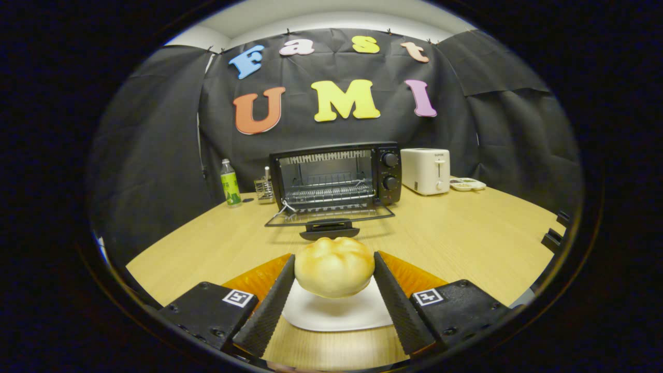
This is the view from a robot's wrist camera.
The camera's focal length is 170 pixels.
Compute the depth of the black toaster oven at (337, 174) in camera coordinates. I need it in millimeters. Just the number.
651

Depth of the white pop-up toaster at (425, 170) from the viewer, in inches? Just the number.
18.4

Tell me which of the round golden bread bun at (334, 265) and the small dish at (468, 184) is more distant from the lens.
small dish

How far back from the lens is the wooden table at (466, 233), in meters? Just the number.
0.257

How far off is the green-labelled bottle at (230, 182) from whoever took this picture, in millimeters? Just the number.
543

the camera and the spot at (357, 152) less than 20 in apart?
yes

